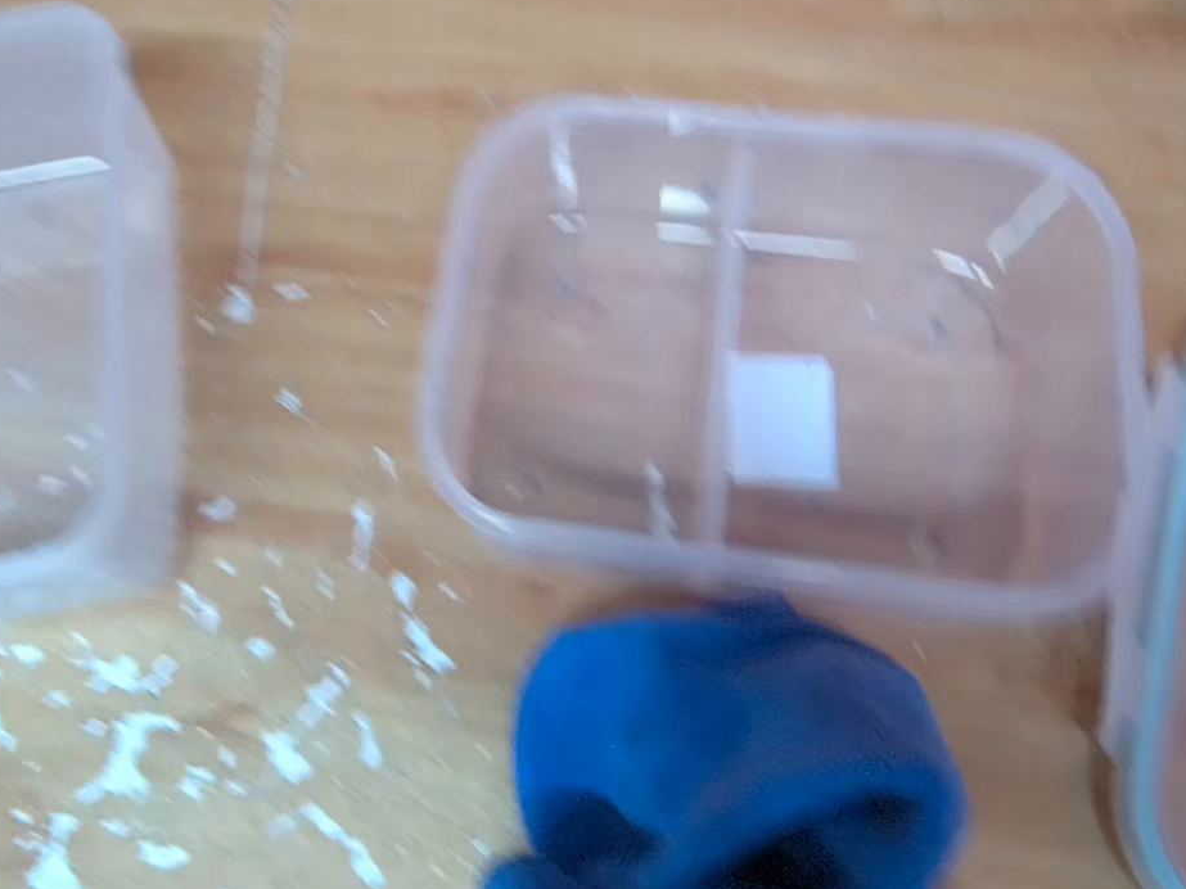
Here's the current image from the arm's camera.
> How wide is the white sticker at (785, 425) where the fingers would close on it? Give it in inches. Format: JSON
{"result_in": 1.4}
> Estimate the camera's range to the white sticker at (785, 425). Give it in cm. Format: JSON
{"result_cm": 30.2}
